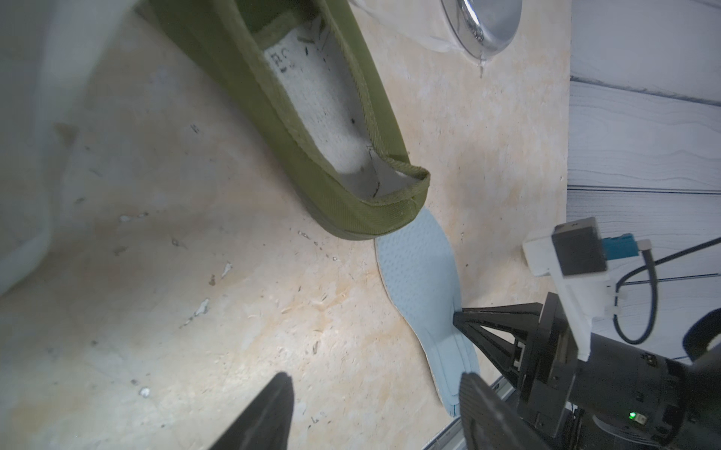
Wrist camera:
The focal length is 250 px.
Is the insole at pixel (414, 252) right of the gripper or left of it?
I'm going with right.
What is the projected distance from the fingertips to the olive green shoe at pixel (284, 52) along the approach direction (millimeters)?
Something like 125 mm.
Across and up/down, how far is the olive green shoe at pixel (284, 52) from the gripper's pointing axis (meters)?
Shift 0.052 m left and 0.114 m up.
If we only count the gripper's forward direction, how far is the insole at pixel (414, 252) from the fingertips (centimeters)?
Roughly 14.3 cm ahead of the tips.
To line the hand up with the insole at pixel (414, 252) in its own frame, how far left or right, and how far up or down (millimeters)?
The gripper should go 43 mm right and 30 mm down.
